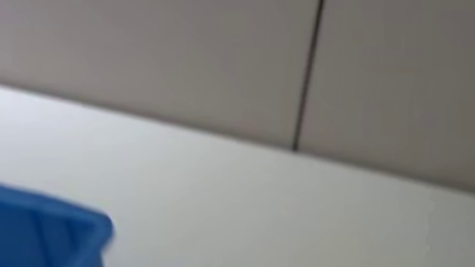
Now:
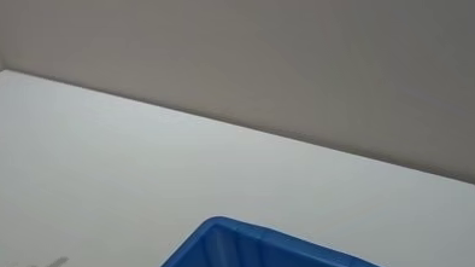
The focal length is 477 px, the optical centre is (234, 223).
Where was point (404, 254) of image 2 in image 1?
[127, 200]
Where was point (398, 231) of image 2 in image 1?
[124, 178]
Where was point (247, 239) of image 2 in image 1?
out of view
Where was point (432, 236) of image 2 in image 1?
[158, 180]
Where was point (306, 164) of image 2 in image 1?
[30, 114]
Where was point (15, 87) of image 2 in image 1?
out of view
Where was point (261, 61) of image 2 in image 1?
out of view
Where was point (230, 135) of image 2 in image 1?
out of view
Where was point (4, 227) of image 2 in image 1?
out of view
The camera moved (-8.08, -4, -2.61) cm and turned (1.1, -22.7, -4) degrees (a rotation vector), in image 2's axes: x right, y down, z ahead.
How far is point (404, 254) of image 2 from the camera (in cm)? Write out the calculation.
Match in image 1: (127, 200)
Lens distortion: small
With the camera's turn undone = (127, 200) rotated by (-1.1, 22.7, 4) degrees = (320, 209)
Shift in x = 320 - 404 = -84 px
Pixels from centre = 320 - 234 = 86 px
Depth = (focal length * move right - pixels from centre * move ahead) / shift = (477 * (-8.08) - 86 * (-2.61)) / (-84) = (-3854.16 - (-224.46)) / (-84) = -3629.7 / (-84) = 43.2 cm
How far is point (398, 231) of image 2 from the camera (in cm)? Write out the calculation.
Match in image 1: (124, 178)
Lens distortion: small
With the camera's turn undone = (124, 178) rotated by (-1.1, 22.7, 4) degrees = (319, 187)
Shift in x = 319 - 398 = -79 px
Pixels from centre = 319 - 234 = 85 px
Depth = (focal length * move right - pixels from centre * move ahead) / shift = (477 * (-8.08) - 85 * (-2.61)) / (-79) = (-3854.16 - (-221.85)) / (-79) = -3632.31 / (-79) = 46.0 cm
